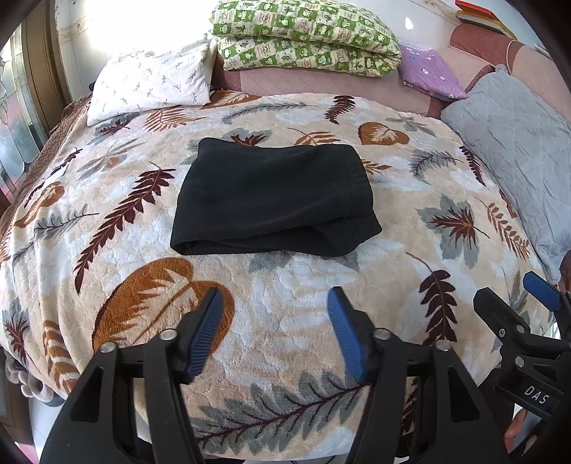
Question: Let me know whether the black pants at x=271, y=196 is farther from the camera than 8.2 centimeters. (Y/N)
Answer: Y.

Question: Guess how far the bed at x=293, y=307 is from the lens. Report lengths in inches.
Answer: I'd estimate 7.0 inches.

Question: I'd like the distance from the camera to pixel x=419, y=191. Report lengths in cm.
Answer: It's 28.7 centimeters away.

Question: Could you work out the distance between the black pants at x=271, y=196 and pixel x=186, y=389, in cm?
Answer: 18.2 centimeters or so.

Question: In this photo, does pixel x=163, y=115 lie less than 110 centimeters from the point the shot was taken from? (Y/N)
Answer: Y.

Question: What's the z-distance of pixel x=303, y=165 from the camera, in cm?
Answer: Its depth is about 20.5 centimeters.

